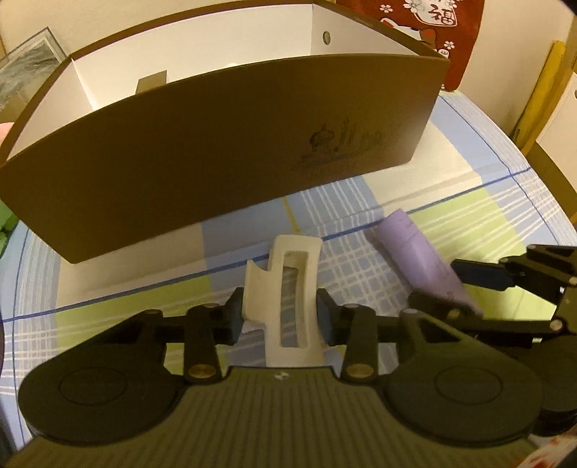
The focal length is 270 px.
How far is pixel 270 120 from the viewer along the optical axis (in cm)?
14.9

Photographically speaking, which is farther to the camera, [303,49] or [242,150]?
[303,49]

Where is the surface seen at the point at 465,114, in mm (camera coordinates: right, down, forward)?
(279, -174, 309)

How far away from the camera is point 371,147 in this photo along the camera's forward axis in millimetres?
204

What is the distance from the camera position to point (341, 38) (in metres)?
0.263

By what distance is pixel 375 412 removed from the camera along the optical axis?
0.148 ft

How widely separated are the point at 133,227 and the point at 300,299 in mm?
132

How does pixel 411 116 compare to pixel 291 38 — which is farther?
pixel 291 38

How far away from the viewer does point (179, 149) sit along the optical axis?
142mm

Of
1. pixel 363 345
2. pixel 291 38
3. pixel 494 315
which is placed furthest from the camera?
pixel 291 38

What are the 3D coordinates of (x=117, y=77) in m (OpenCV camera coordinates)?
(-0.216, -0.201, 0.265)

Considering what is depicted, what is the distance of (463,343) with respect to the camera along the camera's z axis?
0.062 m

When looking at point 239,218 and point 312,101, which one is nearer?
point 312,101

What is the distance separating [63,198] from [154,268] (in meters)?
0.087

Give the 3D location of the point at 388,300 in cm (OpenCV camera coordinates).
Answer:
(7.5, 5.0, 17.3)

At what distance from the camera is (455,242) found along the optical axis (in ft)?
0.644

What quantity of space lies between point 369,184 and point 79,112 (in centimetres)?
34.4

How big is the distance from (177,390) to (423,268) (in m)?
0.163

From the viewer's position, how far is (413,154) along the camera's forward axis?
0.826 ft

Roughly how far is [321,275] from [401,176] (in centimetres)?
13.0

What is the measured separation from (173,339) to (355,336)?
0.214ft

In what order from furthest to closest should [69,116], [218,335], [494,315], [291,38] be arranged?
[291,38] → [69,116] → [494,315] → [218,335]

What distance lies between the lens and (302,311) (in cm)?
13.9
